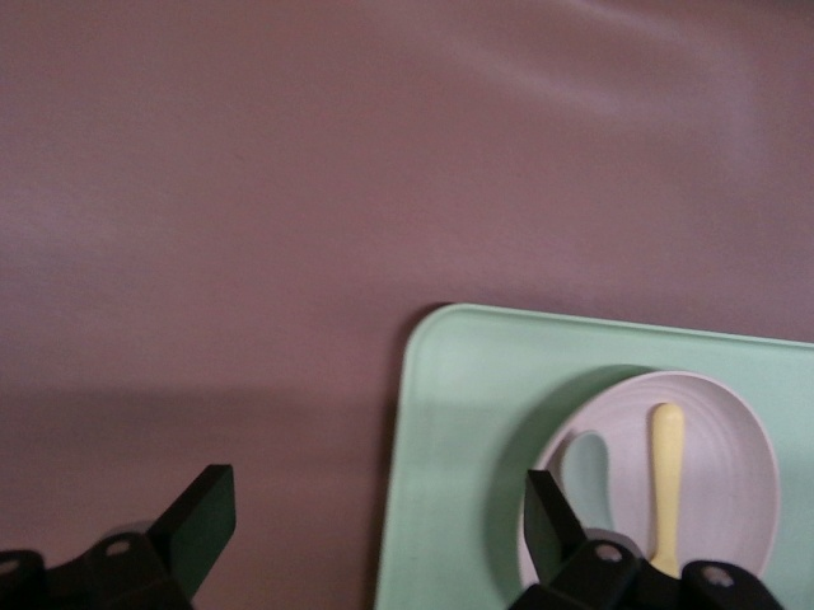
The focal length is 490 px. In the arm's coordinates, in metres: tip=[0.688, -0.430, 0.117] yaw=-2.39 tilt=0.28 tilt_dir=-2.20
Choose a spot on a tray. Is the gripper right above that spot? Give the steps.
Tray: pixel (471, 420)
Spot straight below the gripper: (335, 414)
Gap right in the picture: about 0.082 m
Gap up in the picture: about -0.010 m
Picture right, in the arm's axes = (cos(yaw), sin(yaw)) = (cos(-2.39), sin(-2.39)) = (-0.731, -0.683)
Picture up, in the arm's axes = (-sin(yaw), cos(yaw)) = (0.683, -0.731)
Move = gap right * picture right + gap up * picture up = 0.082 * (-0.731, -0.683) + (-0.010) * (0.683, -0.731) = (-0.067, -0.049) m
Target = tip + move = (0.688, -0.430) + (-0.067, -0.049) = (0.621, -0.479) m
Distance to move = sqrt((-0.067)^2 + (-0.049)^2) = 0.083 m
Lined up (within 0.02 m)? 0.083 >= 0.02, so no
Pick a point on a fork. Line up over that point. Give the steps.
Fork: pixel (665, 477)
Spot straight below the gripper: (335, 414)
Gap right in the picture: about 0.218 m
Gap up in the picture: about -0.059 m
Picture right, in the arm's axes = (cos(yaw), sin(yaw)) = (cos(-2.39), sin(-2.39)) = (-0.731, -0.683)
Picture up, in the arm's axes = (-sin(yaw), cos(yaw)) = (0.683, -0.731)
Move = gap right * picture right + gap up * picture up = 0.218 * (-0.731, -0.683) + (-0.059) * (0.683, -0.731) = (-0.200, -0.106) m
Target = tip + move = (0.688, -0.430) + (-0.200, -0.106) = (0.488, -0.536) m
Distance to move = sqrt((-0.200)^2 + (-0.106)^2) = 0.226 m
Already lined up (within 0.02 m)? 0.226 >= 0.02, so no
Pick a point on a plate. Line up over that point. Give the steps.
Plate: pixel (725, 426)
Spot straight below the gripper: (335, 414)
Gap right in the picture: about 0.266 m
Gap up in the picture: about -0.028 m
Picture right, in the arm's axes = (cos(yaw), sin(yaw)) = (cos(-2.39), sin(-2.39)) = (-0.731, -0.683)
Picture up, in the arm's axes = (-sin(yaw), cos(yaw)) = (0.683, -0.731)
Move = gap right * picture right + gap up * picture up = 0.266 * (-0.731, -0.683) + (-0.028) * (0.683, -0.731) = (-0.214, -0.161) m
Target = tip + move = (0.688, -0.430) + (-0.214, -0.161) = (0.474, -0.591) m
Distance to move = sqrt((-0.214)^2 + (-0.161)^2) = 0.268 m
Already lined up (within 0.02 m)? 0.268 >= 0.02, so no
